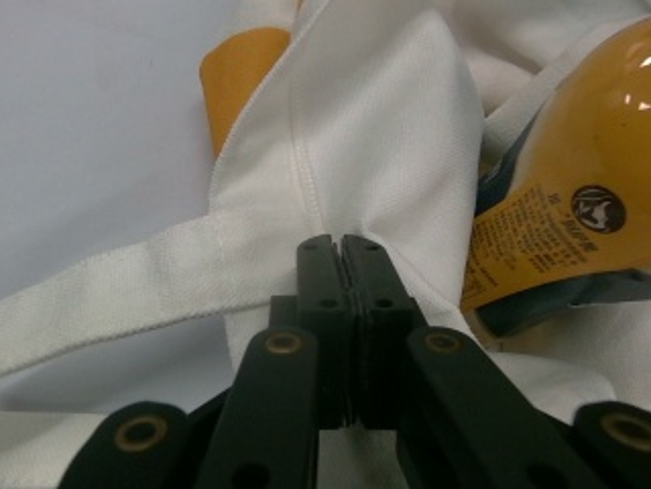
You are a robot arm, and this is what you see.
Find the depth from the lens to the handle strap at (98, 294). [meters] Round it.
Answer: roughly 0.09 m
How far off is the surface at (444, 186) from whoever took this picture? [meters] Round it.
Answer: roughly 0.11 m
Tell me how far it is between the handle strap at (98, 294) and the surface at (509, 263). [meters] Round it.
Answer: roughly 0.11 m
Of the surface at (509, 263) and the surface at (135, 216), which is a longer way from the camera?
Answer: the surface at (135, 216)
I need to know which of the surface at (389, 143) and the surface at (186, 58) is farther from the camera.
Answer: the surface at (186, 58)
